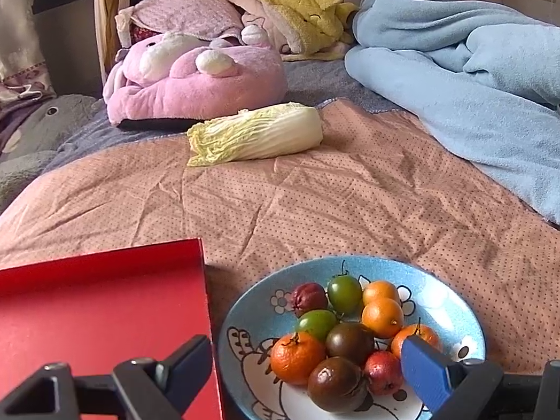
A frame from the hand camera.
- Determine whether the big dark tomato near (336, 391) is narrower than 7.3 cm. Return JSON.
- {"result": true}
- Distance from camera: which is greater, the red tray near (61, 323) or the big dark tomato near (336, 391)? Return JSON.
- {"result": "red tray"}
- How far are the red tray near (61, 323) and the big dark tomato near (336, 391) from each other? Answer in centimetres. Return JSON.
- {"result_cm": 26.6}
